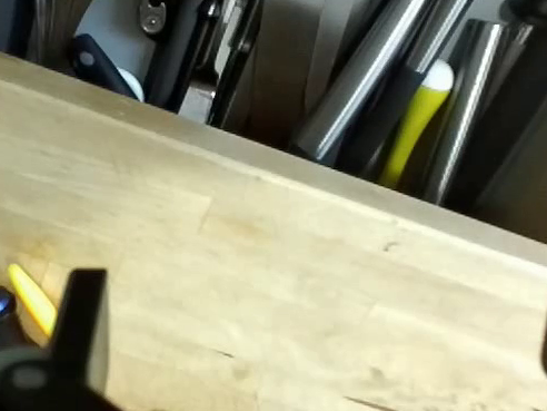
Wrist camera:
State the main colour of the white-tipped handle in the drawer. The handle is yellow-green.
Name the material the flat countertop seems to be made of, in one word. Wood
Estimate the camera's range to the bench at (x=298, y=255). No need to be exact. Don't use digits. Sixteen inches.
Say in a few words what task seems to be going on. Possibly handling utensils near an open drawer
